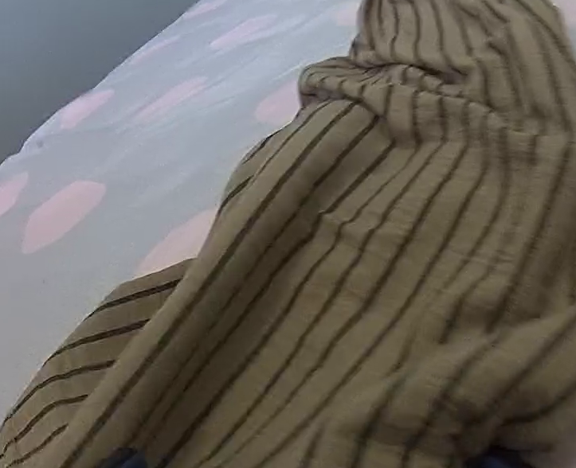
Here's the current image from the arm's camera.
Given the spot at (x=118, y=51) and the spot at (x=118, y=194), return the one farther from the camera.
Answer: spot at (x=118, y=51)
Calculate the distance from the spot at (x=440, y=247) to the spot at (x=378, y=234). I need it in cm.
Answer: 2.2
Range to the spot at (x=362, y=208)? I need it in cm.
Answer: 20.0
Estimate how far from the lens the spot at (x=378, y=234) is. I need it in cm.
Answer: 18.8
which one is more distant the spot at (x=159, y=116) or the spot at (x=440, y=247)
Answer: spot at (x=159, y=116)
At what distance from the camera does the spot at (x=271, y=376) appear? I need it in cm.
Answer: 16.7
The spot at (x=362, y=208) to the spot at (x=118, y=194), how far? I need it in cm.
Answer: 23.3
